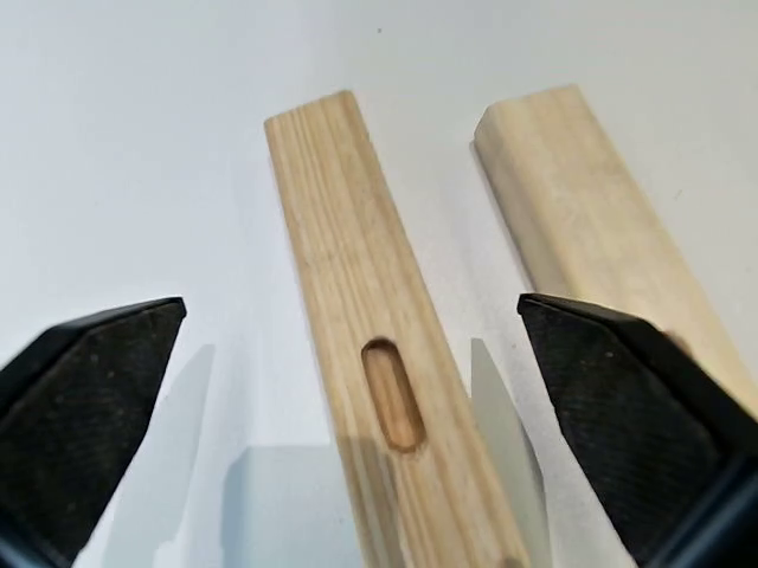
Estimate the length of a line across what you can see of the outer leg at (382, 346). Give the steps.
True size ~ 3.9 cm
Opposite edges: (321, 368), (441, 326)
Size in the image = sqrt((441 - 321)**2 + (368 - 326)**2) = 127 px
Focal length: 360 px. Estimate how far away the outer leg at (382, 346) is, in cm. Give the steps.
Depth = focal length * true size / size in the image = 360 * 3.9 / 127 = 11.1 cm
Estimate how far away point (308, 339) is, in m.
0.136
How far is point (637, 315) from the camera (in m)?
0.110
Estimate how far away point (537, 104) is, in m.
0.144
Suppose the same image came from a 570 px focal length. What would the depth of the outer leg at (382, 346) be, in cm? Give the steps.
Depth = focal length * true size / size in the image = 570 * 3.9 / 127 = 17.5 cm
